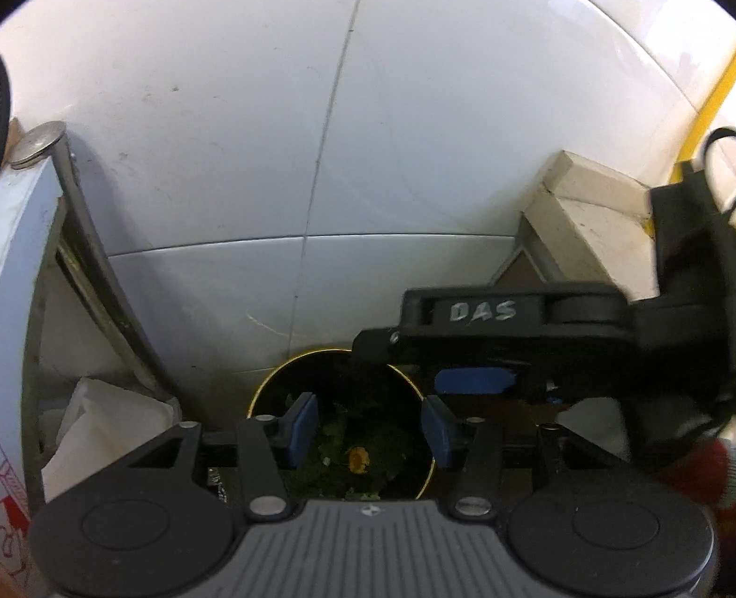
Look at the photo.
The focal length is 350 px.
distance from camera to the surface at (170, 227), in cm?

20.5 centimetres

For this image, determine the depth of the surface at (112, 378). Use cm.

32.2 centimetres

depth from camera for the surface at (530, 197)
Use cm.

27.4 centimetres

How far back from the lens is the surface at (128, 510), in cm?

4.6 centimetres

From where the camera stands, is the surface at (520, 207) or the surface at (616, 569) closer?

the surface at (616, 569)

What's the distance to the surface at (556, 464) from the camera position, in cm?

6.9 centimetres

